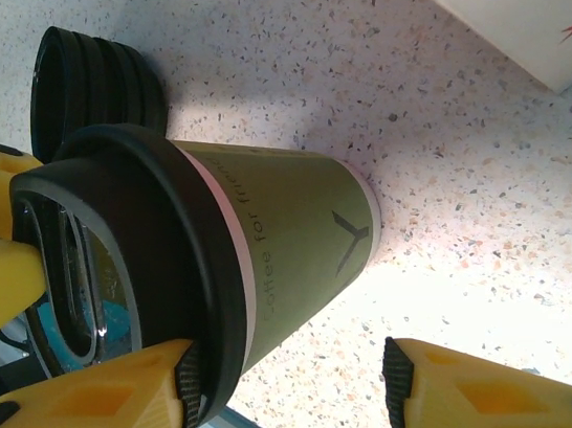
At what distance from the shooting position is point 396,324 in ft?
0.61

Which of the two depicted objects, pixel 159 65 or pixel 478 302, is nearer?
pixel 478 302

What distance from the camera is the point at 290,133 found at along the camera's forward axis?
0.20 meters

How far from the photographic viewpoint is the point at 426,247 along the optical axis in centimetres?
17.0

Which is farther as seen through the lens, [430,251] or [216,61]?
[216,61]

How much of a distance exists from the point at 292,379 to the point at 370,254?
10.0 centimetres

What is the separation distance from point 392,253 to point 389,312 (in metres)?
0.03

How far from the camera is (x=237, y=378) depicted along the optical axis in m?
0.09

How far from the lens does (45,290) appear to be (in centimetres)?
11.7

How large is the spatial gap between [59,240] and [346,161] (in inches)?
4.76

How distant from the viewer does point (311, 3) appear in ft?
0.60

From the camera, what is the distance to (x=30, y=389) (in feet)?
0.22

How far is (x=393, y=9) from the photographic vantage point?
162 mm

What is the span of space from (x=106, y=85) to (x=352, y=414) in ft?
0.71

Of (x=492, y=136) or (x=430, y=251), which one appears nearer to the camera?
(x=492, y=136)

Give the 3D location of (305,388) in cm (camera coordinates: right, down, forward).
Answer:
(1.1, 9.6, 22.6)

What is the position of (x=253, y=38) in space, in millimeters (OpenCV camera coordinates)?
(-17, -90, 208)

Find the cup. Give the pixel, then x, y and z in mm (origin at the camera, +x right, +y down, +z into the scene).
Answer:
(294, 233), at (2, 5, 113)
